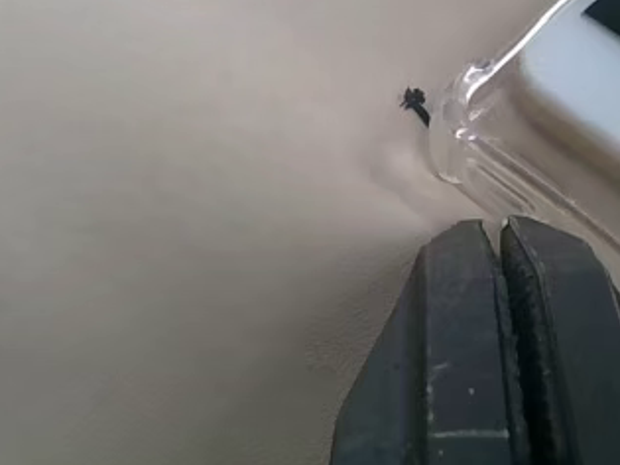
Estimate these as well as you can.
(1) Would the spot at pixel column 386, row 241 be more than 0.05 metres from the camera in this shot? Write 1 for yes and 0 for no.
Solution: 1
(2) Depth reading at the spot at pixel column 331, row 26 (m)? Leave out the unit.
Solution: 0.124
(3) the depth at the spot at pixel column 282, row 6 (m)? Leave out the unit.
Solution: 0.126
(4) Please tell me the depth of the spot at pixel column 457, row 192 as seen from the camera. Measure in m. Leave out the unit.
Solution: 0.108
